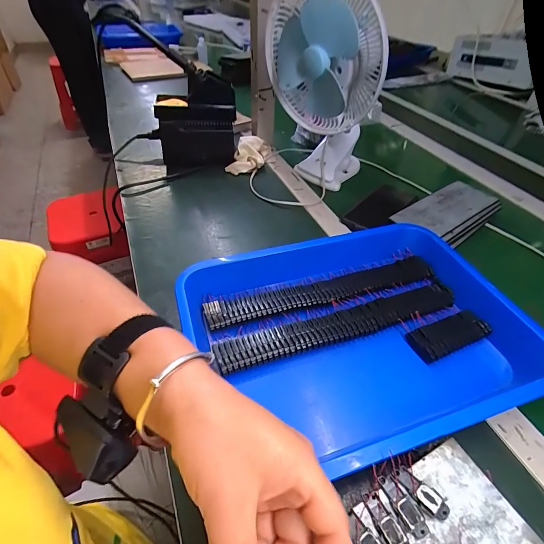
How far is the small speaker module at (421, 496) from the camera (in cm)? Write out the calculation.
Opposite edges: (399, 468), (446, 518)
Physical size ~ 5.0 cm
Size in the image = sqrt((446 - 399)**2 + (518 - 468)**2) = 69 px
Focal length ~ 330 px
Distance from the camera = focal length * physical size / size in the image = 330 * 5.0 / 69 = 23.9 cm
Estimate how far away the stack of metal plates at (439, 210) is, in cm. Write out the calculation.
Opposite edges: (390, 218), (500, 202)
Physical size ~ 18.6 cm
Size in the image = sqrt((500 - 390)**2 + (218 - 202)**2) = 111 px
Distance from the camera = focal length * physical size / size in the image = 330 * 18.6 / 111 = 55.3 cm
